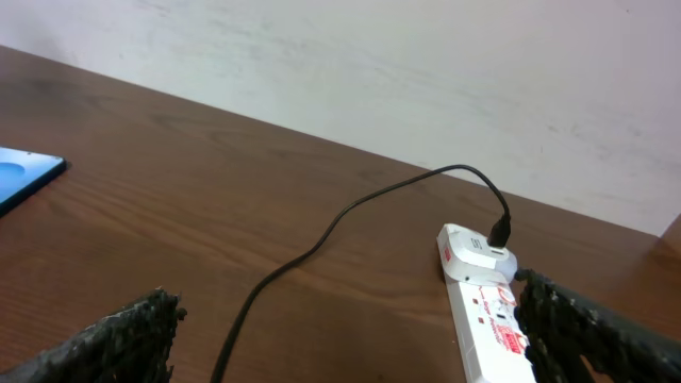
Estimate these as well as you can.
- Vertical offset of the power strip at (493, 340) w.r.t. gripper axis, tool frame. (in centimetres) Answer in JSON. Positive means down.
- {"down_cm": 16.3}
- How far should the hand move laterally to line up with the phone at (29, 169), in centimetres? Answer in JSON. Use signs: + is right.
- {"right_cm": -31.6}
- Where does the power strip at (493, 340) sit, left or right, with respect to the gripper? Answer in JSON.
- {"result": "right"}
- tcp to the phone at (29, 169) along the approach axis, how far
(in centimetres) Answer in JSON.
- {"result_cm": 25.1}
